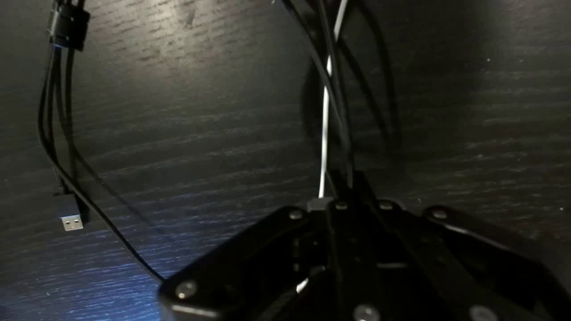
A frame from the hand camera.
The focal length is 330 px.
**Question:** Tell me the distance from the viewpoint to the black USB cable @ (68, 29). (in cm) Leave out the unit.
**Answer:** 20.3

